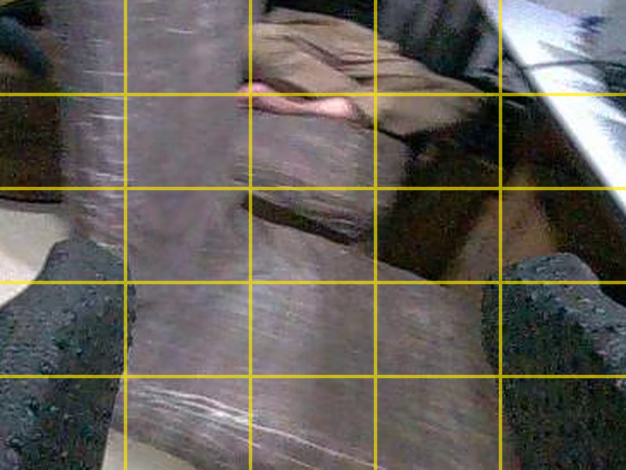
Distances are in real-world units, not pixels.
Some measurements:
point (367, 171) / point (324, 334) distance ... 410 millimetres
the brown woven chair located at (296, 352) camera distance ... 671 millimetres
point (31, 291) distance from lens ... 83 millimetres
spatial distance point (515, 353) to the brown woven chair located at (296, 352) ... 582 millimetres
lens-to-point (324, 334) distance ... 704 millimetres
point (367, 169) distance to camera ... 1062 millimetres
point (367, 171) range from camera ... 1056 millimetres
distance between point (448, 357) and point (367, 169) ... 397 millimetres
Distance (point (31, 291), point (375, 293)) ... 723 millimetres
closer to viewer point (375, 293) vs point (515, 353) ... point (515, 353)
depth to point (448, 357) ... 743 millimetres
